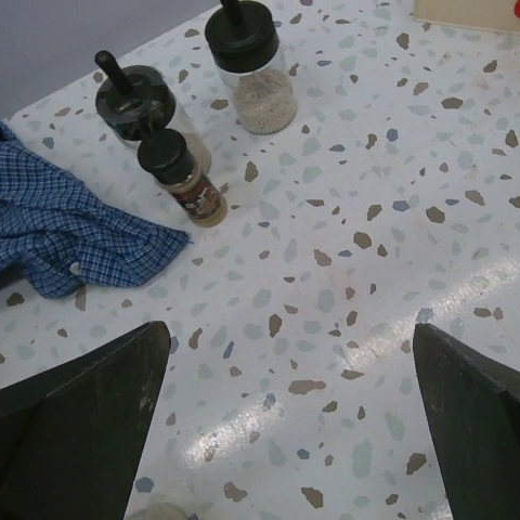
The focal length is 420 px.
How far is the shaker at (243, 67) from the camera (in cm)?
38.1
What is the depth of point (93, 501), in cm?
9.6
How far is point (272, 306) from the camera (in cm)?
38.0
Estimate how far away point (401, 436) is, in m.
0.327
